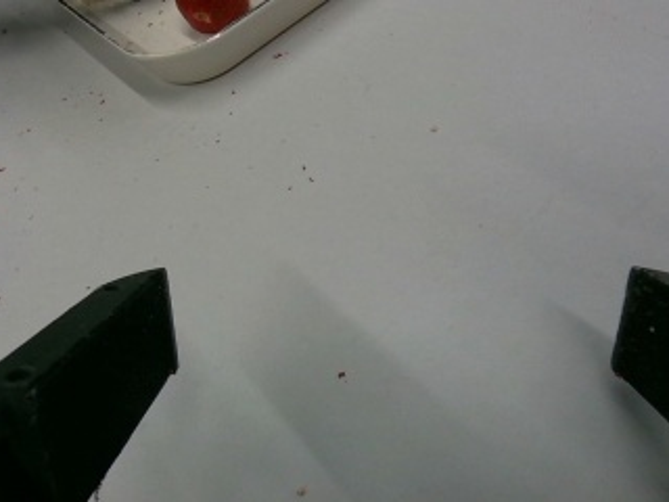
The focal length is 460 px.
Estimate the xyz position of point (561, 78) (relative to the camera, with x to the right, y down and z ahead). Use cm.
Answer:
(7.6, -5.8, 14.8)

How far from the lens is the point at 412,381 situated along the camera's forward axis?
10.7cm

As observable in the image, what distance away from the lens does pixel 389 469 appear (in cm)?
9.8

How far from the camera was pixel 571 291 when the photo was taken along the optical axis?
0.110 metres

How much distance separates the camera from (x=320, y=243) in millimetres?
134

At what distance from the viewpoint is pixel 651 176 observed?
12.2 cm

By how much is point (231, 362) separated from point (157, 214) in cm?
6.3

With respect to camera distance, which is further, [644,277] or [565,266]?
[565,266]

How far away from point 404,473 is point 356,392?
0.021 metres

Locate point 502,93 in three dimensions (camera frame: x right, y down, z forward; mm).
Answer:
(57, -53, 150)

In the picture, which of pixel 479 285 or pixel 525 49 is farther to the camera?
pixel 525 49

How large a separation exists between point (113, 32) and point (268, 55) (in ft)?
0.291

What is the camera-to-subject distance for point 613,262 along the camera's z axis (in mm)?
111

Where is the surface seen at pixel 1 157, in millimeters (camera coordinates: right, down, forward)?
(-137, -38, 190)

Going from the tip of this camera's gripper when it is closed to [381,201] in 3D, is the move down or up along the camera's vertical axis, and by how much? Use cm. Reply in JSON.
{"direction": "up", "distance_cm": 2.1}

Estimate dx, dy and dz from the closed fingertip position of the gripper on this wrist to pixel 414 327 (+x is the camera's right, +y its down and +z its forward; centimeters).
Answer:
(0.7, 1.3, 0.2)

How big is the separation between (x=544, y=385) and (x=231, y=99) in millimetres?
148

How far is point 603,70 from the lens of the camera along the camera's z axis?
5.76 inches

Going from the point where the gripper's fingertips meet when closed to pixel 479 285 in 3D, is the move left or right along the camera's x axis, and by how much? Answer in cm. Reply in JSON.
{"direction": "right", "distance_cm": 2.5}

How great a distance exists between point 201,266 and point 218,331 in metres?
0.023

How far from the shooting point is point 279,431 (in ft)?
0.352

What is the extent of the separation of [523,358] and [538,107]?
0.277ft

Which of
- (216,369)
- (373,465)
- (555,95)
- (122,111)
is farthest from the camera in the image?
(122,111)

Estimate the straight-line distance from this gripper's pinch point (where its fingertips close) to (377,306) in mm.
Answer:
11

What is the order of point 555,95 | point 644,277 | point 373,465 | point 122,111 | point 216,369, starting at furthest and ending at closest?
point 122,111, point 555,95, point 216,369, point 373,465, point 644,277

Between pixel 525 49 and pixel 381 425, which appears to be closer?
pixel 381 425

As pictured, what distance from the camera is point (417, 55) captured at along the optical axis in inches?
6.67
